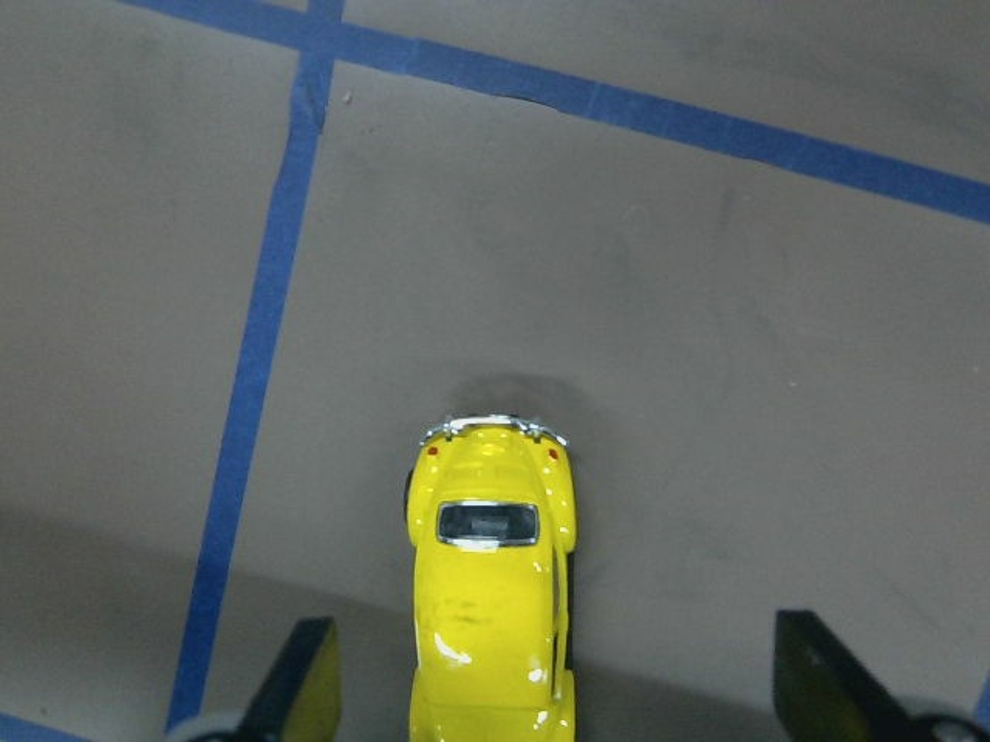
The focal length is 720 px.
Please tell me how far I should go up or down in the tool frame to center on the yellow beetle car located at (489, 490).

The gripper should go 25 millimetres up.

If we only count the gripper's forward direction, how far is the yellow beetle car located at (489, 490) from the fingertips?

Roughly 31 millimetres ahead of the tips.

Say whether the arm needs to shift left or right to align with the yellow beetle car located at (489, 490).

The answer is left.

